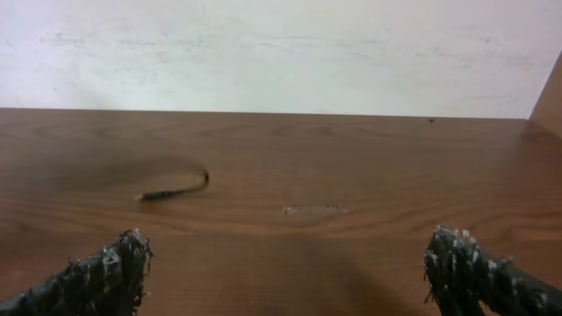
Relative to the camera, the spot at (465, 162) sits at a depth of 44.1 centimetres.
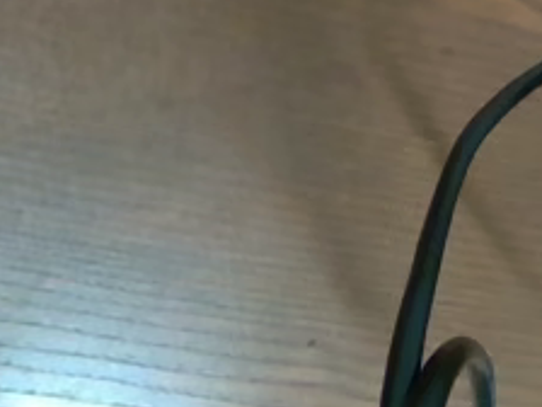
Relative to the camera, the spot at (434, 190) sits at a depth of 30.9 centimetres.
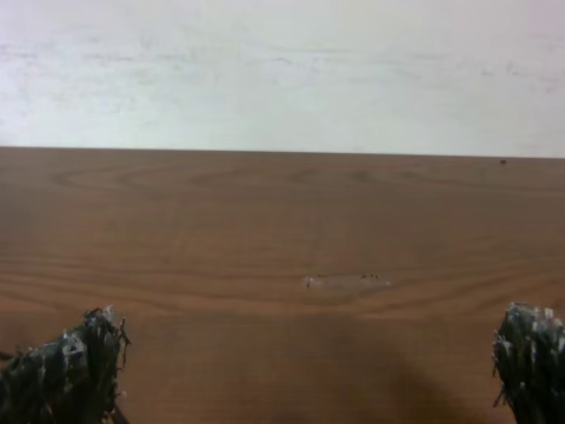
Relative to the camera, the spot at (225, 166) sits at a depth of 55.1 centimetres.
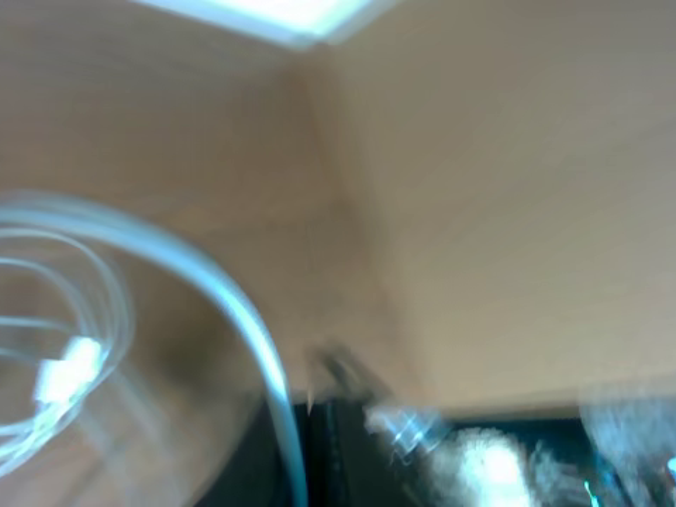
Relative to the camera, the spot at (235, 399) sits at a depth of 54.0 centimetres.
